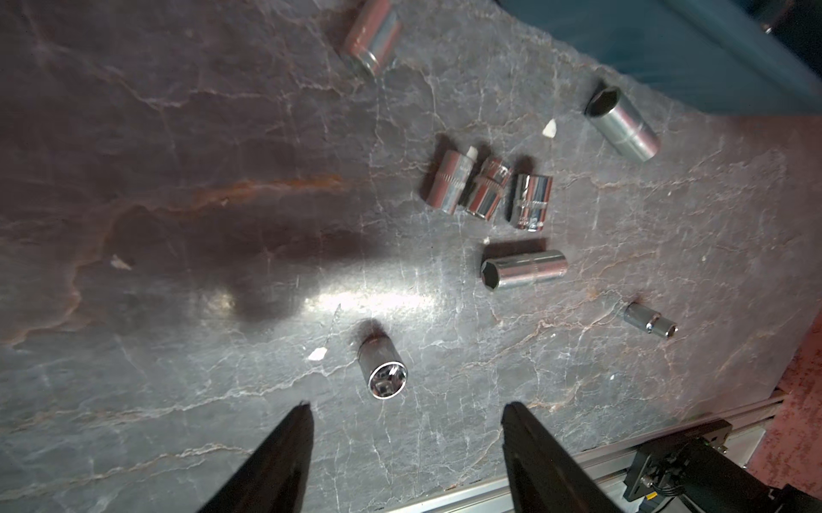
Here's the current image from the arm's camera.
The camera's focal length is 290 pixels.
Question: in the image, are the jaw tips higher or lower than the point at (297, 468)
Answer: In the image, the jaw tips appear higher than the point at (297, 468).

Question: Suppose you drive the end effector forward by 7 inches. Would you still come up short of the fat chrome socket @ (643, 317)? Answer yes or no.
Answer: No

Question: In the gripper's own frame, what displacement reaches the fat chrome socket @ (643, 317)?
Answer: You'd move 7.1 inches right, 2.0 inches down and 4.4 inches forward.

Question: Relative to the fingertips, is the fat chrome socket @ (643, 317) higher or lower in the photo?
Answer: In the photo, the fat chrome socket @ (643, 317) appears higher than the fingertips.

